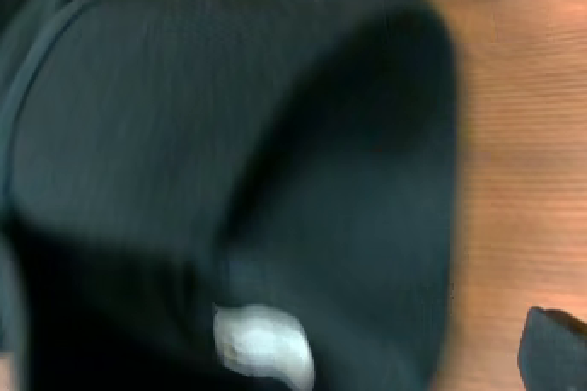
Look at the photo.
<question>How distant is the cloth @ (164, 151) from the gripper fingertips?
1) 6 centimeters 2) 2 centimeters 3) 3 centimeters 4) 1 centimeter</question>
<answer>1) 6 centimeters</answer>
